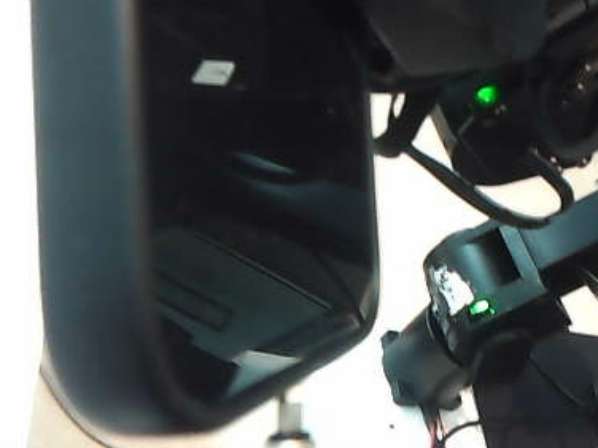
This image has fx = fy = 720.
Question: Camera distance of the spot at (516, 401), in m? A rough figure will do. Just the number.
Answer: 0.55

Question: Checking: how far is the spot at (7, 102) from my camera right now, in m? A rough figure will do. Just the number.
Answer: 0.50

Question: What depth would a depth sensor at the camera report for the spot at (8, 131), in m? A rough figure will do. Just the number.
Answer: 0.49

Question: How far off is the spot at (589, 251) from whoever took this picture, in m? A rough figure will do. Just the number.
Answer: 0.40

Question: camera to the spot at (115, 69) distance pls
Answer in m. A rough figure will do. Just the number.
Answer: 0.06

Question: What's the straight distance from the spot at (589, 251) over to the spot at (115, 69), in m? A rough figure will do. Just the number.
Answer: 0.39

